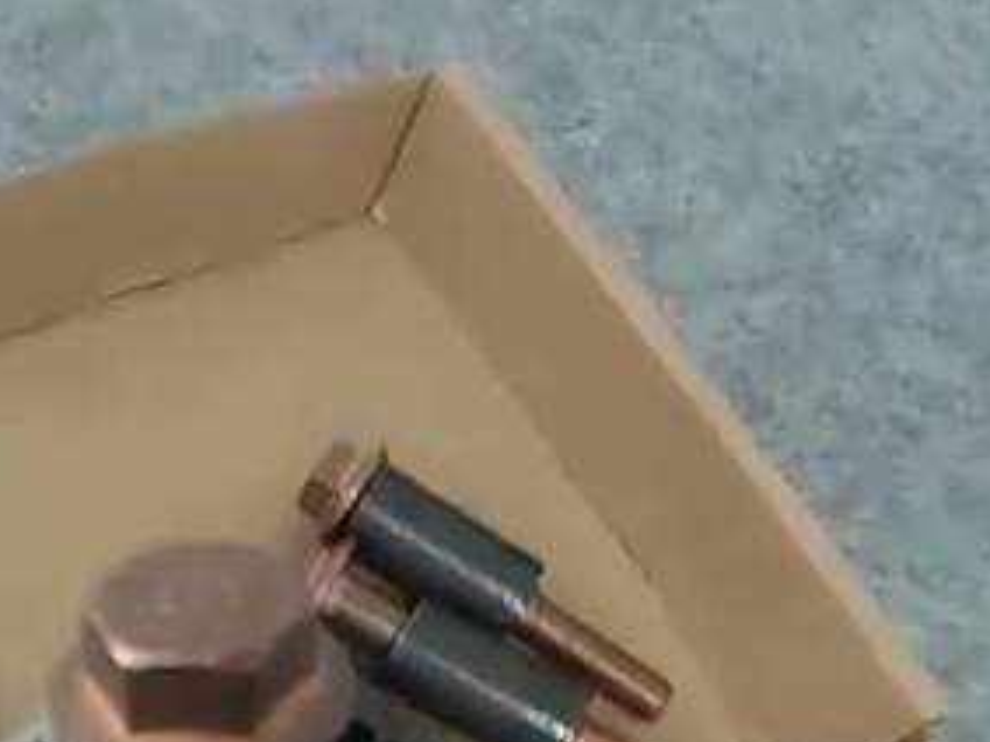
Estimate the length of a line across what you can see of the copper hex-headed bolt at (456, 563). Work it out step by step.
Real size ≈ 7.6 cm
Endpoints: (313, 465), (663, 705)
Size in the image = √((663 - 313)² + (705 - 465)²) = 424 px
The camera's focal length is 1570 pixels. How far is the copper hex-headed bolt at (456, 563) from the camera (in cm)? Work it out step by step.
Depth = focal length × real size / size in the image = 1570 × 7.6 / 424 = 28.1 cm
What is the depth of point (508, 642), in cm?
28.2
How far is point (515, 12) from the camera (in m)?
0.403
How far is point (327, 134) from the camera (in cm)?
31.5
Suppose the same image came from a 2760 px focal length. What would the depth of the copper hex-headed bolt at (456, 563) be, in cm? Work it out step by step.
Depth = focal length × real size / size in the image = 2760 × 7.6 / 424 = 49.5 cm
